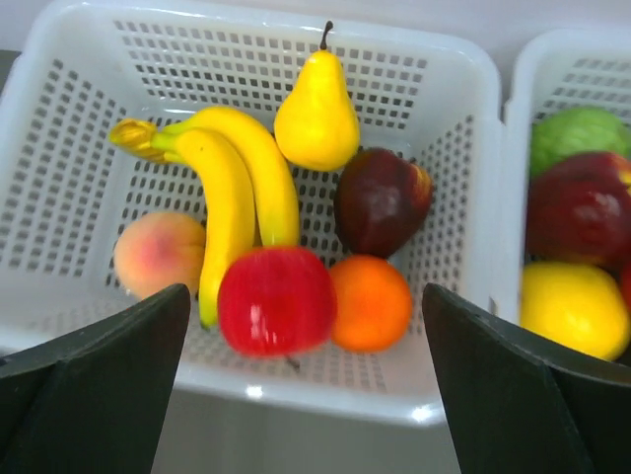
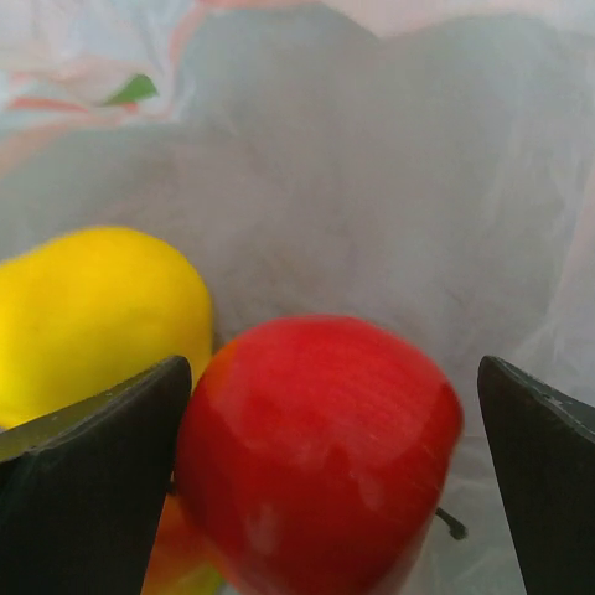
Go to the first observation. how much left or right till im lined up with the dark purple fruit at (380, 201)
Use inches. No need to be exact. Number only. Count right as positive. 2
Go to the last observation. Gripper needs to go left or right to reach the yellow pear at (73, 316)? left
